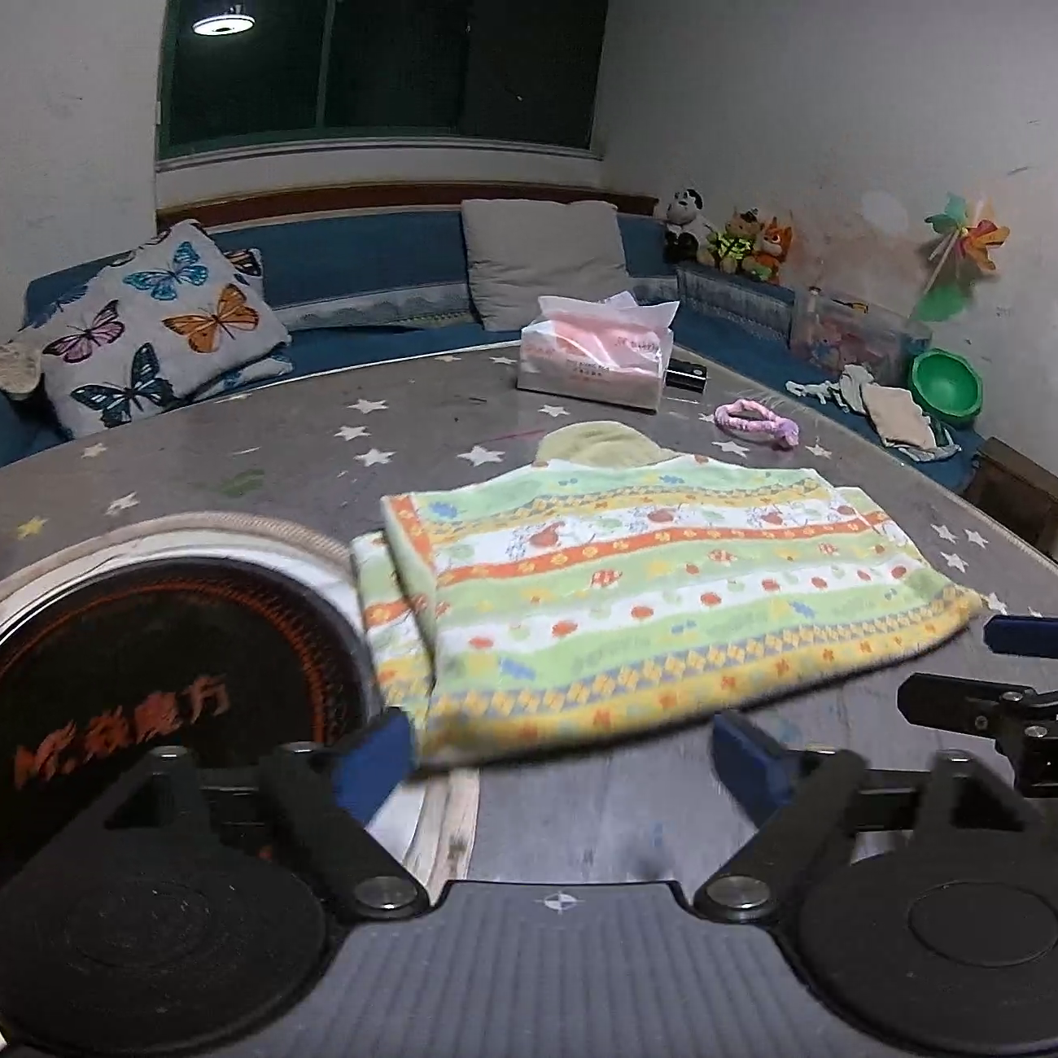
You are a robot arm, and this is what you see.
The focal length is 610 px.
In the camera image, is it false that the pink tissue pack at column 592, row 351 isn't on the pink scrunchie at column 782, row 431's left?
Yes.

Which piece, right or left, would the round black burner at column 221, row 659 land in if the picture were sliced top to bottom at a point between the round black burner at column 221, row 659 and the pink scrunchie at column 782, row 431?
Left.

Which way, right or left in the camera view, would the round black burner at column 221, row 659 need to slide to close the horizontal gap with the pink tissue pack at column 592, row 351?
Right.

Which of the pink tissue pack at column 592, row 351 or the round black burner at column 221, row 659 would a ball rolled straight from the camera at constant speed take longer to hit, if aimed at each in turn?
The pink tissue pack.

